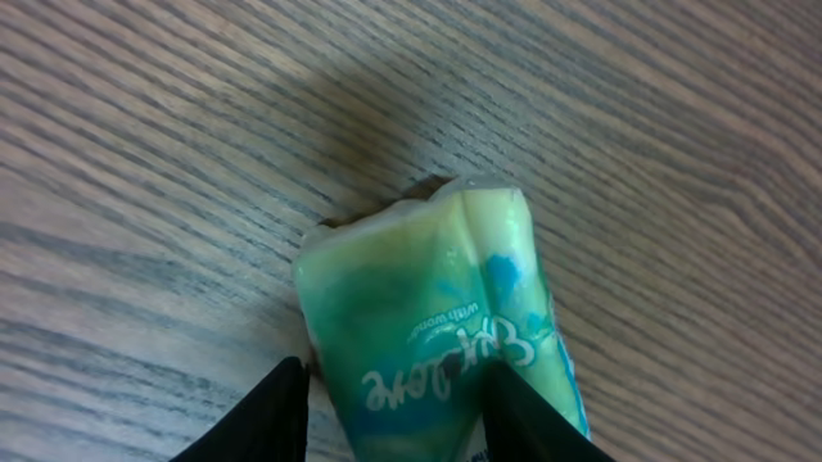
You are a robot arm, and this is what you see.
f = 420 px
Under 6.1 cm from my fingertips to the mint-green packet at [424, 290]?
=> Yes
